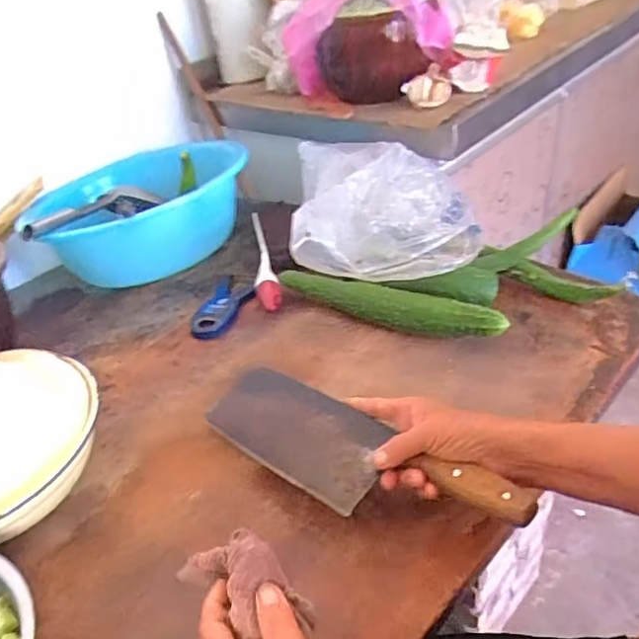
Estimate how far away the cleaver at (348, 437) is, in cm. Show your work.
Opposite edges: (230, 390), (526, 526)
Real size ≈ 29.7 cm
Apparent size = √((526 - 230)² + (526 - 390)²) = 326 px
Focal length ≈ 570 px
Depth = focal length · real size / apparent size = 570 · 29.7 / 326 = 51.9 cm
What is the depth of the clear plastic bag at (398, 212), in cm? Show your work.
Opposite edges: (290, 227), (479, 227)
Real size ≈ 26.1 cm
Apparent size = 479 - 290 = 189 px
Depth = focal length · real size / apparent size = 570 · 26.1 / 189 = 78.7 cm
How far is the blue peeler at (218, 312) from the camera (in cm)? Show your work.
Opposite edges: (247, 283), (199, 339)
Real size ≈ 10.4 cm
Apparent size = √((247 - 199)² + (339 - 283)²) = 74 px
Depth = focal length · real size / apparent size = 570 · 10.4 / 74 = 80.1 cm
